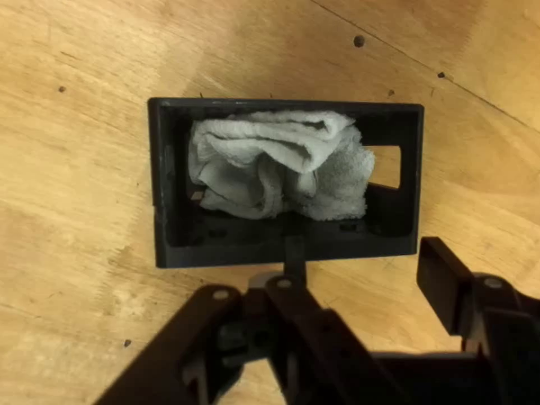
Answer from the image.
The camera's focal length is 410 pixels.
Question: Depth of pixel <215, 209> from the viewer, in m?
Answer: 0.263m

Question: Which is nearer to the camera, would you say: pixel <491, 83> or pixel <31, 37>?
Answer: pixel <31, 37>

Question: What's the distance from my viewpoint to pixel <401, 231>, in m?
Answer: 0.224m

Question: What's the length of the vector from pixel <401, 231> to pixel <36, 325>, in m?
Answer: 0.277m

